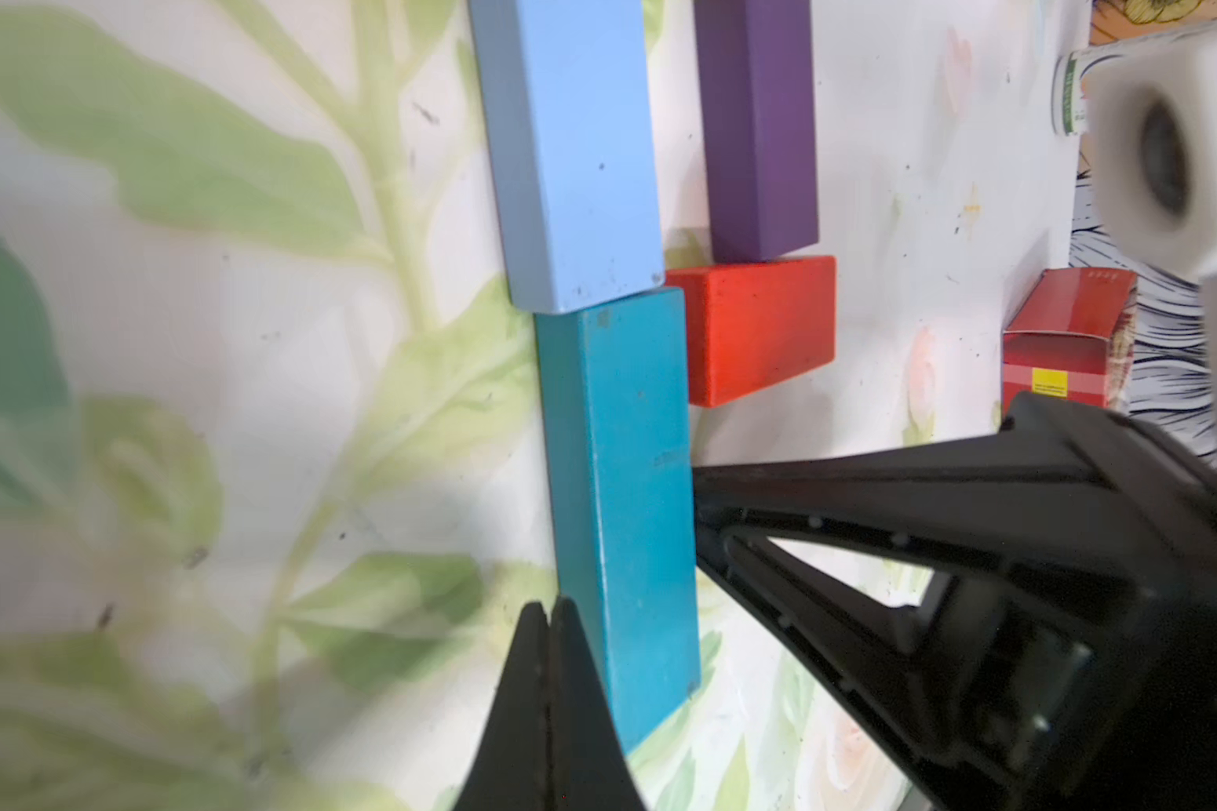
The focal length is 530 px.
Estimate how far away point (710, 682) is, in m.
0.155
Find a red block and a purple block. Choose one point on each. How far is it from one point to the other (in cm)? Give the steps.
Red block: at (761, 312), depth ≈ 12.9 cm
Purple block: at (751, 8), depth ≈ 11.8 cm
Offset in the image plane ≈ 6.4 cm
Depth offset = 12.9 - 11.8 = 1.1 cm
Total distance = √(offset in the image plane² + depth offset²) = √(6.4² + 1.1²) = 6.5 cm
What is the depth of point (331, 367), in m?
0.083
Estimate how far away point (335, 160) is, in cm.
8.1
